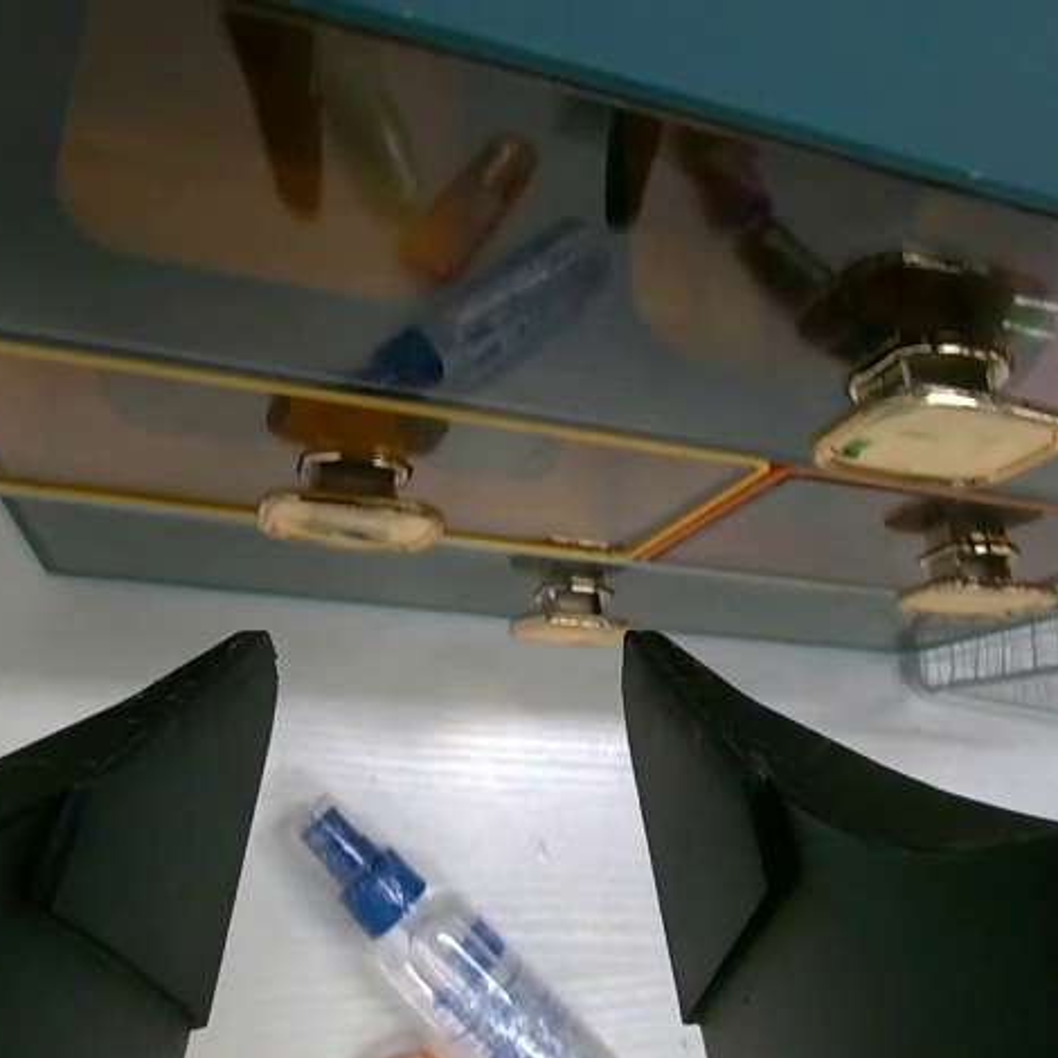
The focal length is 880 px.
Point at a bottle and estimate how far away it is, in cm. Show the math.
Pixel: (449, 962)
Opposite edges: (410, 1003), (490, 927)
Size in pixels = √((490 - 410)² + (1003 - 927)²) = 110 px
True size ≈ 3.4 cm
Depth = focal length · true size / size in pixels = 880 · 3.4 / 110 = 27.2 cm
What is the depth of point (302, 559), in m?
0.259
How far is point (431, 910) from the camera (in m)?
0.281
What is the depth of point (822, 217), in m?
0.112
